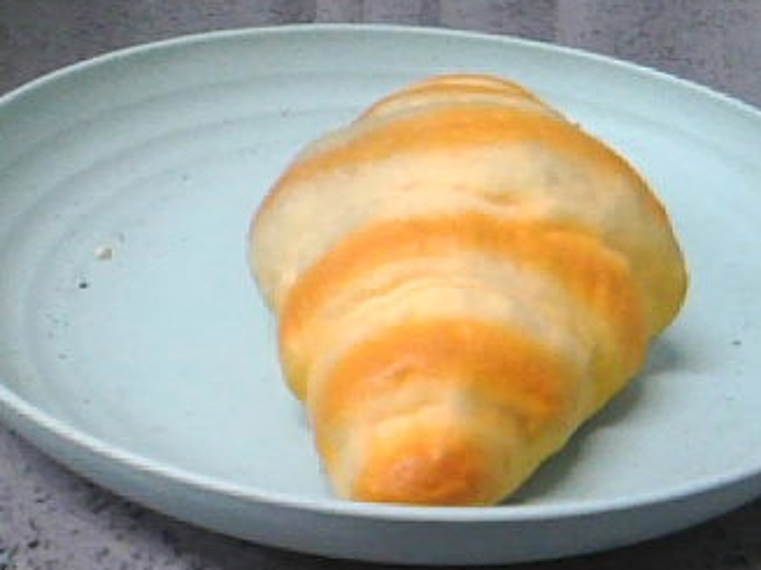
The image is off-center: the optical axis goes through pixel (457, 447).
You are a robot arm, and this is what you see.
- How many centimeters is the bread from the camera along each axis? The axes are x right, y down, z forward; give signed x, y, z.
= (0.2, -2.9, 18.9)
